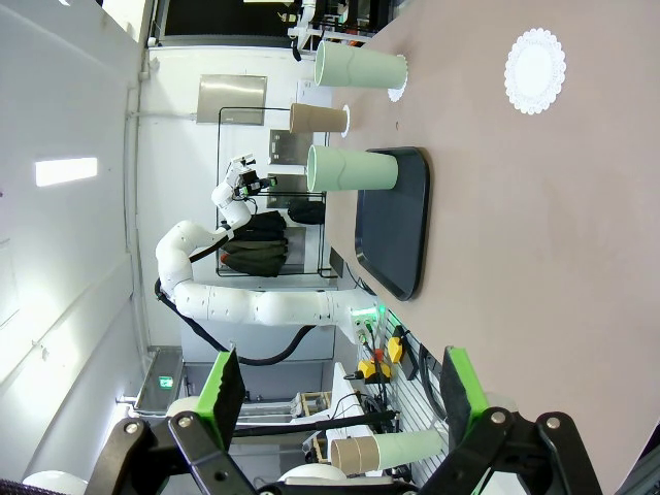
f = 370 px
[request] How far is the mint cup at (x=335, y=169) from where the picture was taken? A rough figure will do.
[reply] It's about 63 cm away.
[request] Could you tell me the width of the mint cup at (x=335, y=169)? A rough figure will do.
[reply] 7 cm, roughly.
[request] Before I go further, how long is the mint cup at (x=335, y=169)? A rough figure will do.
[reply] close to 17 cm
